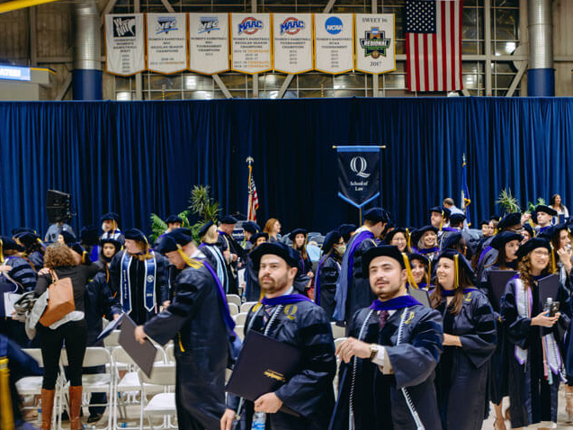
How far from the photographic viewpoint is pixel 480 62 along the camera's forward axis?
2508 cm

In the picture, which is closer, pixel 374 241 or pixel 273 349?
pixel 273 349

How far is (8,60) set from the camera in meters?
25.9

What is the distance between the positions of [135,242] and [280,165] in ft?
40.3

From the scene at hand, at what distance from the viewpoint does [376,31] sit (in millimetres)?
24044

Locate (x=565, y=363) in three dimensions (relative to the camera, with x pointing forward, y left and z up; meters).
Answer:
(5.72, -2.11, -1.13)

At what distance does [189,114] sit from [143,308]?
12042mm

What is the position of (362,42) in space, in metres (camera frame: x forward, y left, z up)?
(24.05, -2.36, 5.36)

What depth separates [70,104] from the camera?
18.8 meters

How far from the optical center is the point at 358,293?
6.82 meters

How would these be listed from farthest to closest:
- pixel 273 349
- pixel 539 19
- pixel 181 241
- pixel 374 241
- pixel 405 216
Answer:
1. pixel 539 19
2. pixel 405 216
3. pixel 374 241
4. pixel 181 241
5. pixel 273 349

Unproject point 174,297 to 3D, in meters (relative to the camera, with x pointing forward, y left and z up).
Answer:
(5.20, 0.73, -0.54)

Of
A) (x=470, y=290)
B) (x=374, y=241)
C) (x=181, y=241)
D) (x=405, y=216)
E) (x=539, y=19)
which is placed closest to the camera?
(x=470, y=290)

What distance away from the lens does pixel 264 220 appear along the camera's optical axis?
18.9 meters

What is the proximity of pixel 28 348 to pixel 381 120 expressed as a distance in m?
13.0

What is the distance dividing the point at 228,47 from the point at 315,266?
15.1 m

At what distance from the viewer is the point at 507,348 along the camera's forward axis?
502 centimetres

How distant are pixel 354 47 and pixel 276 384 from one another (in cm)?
2167

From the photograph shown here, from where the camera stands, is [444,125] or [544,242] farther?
[444,125]

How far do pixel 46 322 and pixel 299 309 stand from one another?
10.4 ft

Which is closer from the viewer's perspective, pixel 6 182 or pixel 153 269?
pixel 153 269

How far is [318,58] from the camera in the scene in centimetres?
2413

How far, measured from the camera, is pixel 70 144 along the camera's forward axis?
1882 cm
